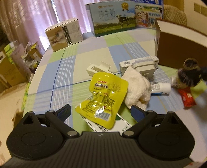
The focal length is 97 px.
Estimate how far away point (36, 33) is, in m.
1.110
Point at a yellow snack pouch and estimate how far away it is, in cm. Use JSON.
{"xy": [103, 98], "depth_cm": 18.1}
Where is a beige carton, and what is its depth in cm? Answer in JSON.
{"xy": [64, 33], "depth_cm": 43.2}
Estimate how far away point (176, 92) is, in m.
0.206
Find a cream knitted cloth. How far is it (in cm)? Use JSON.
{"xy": [136, 88], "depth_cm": 17.6}
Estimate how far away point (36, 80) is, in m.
0.337
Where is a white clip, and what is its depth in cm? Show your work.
Position in the image: (98, 68)
Edge pixels: (86, 70), (109, 67)
Span in pixels = sqrt((109 - 86)^2 + (70 - 67)^2) = 23 px
Real span ≈ 7.0 cm
Distance = focal length * real span / span in pixels = 97 * 7.0 / 23 = 29.5 cm
